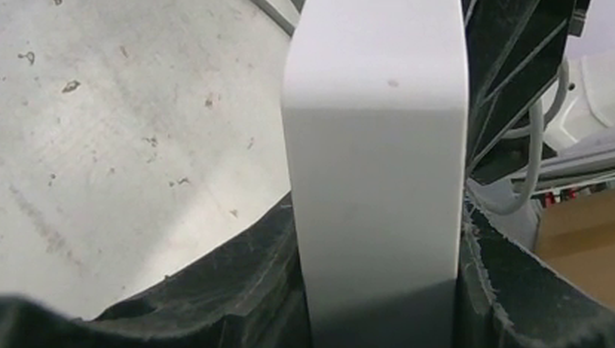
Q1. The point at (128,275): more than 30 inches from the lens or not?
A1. nope

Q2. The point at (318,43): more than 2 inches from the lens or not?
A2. yep

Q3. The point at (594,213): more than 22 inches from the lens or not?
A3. yep

